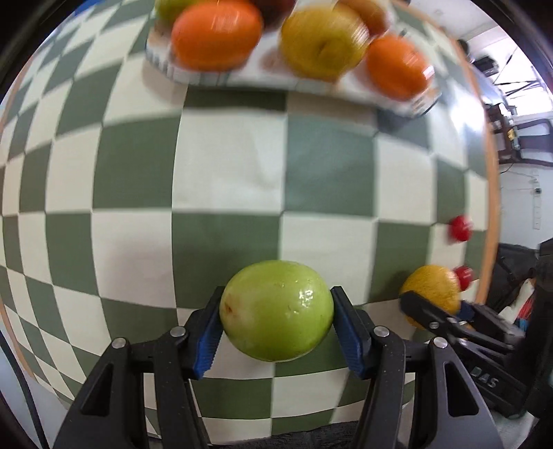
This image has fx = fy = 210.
From this vantage point, how far off is the spot at pixel (341, 194) in mm? Answer in JSON.
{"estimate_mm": 168}
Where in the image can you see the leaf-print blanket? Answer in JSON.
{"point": null}
Find a green apple and give the pixel. Answer in JSON.
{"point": [276, 311]}
